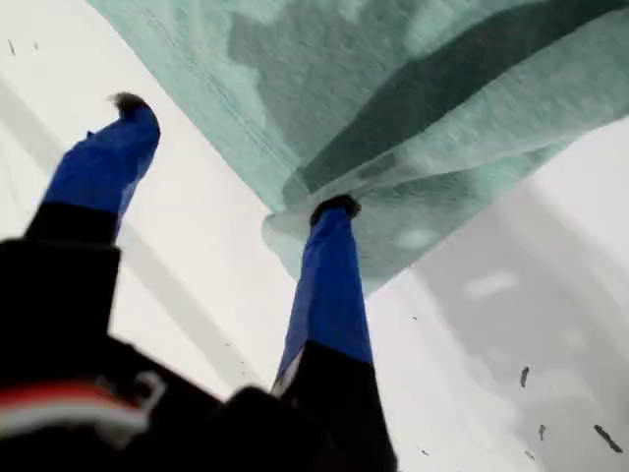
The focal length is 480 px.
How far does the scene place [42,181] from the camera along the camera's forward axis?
0.295m

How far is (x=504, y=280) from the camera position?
0.185 metres

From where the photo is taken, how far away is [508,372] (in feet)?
0.672

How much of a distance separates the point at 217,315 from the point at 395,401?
11.1 centimetres

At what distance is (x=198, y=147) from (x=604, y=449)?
22.1 cm

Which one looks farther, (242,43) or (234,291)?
(234,291)

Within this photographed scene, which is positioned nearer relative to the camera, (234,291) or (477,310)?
(477,310)

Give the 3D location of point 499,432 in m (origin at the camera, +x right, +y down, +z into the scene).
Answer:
(0.087, 0.090, 0.224)

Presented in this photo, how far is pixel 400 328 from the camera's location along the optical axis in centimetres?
22.1

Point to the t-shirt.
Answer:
(393,88)

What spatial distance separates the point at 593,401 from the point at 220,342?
0.644ft

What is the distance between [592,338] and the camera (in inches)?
7.09

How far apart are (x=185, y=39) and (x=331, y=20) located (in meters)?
0.068

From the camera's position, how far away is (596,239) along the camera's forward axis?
162mm

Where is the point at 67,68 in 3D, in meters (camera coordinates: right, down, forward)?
(-0.120, -0.083, 0.240)

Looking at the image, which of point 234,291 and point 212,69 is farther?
point 234,291

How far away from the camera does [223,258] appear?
25.7 centimetres

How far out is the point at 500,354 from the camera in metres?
0.202
